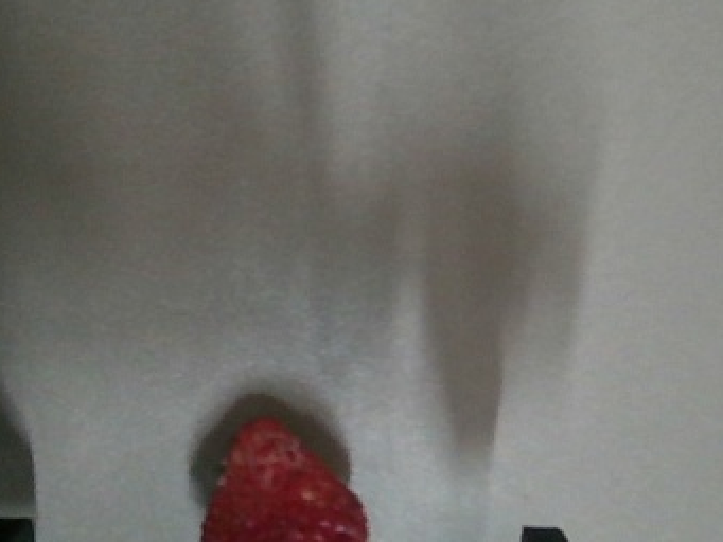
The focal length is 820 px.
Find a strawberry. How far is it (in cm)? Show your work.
Position in the image: (285, 530)
Edge pixels: (202, 528), (367, 528)
Apparent span = 367 - 202 = 165 px
True span ≈ 2.8 cm
Distance from the camera = focal length * true span / apparent span = 820 * 2.8 / 165 = 13.9 cm
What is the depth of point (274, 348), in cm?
14.8
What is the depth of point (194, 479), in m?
0.157
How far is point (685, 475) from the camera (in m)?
0.171
